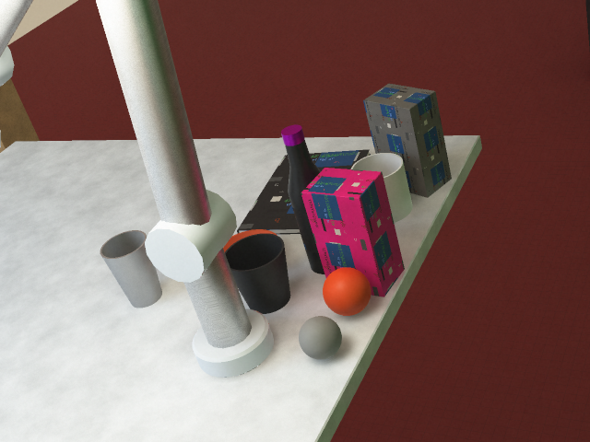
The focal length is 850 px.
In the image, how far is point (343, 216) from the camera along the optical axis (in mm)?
1142

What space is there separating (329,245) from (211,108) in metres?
3.328

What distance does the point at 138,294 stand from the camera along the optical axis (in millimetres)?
1308

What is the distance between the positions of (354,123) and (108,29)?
298.7cm

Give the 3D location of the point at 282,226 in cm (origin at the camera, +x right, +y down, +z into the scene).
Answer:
(-2.1, 1.0, 140.1)

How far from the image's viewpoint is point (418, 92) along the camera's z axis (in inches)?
52.71

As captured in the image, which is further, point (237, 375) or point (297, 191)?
point (297, 191)

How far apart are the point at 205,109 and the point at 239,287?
10.875ft

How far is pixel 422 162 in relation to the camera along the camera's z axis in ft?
4.428

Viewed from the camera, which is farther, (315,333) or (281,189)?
(281,189)

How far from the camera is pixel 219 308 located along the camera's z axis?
1097 millimetres

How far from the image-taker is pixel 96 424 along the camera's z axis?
1.122 metres

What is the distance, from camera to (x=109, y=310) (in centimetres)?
134.3

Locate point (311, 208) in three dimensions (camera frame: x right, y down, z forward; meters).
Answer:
(0.022, -0.017, 1.166)

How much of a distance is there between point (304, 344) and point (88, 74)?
183.62 inches

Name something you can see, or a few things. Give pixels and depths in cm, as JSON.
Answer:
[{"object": "cup", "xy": [265, 280], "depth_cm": 118.9}]

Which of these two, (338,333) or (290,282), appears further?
(290,282)

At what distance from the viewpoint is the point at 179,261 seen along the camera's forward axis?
104.3 centimetres
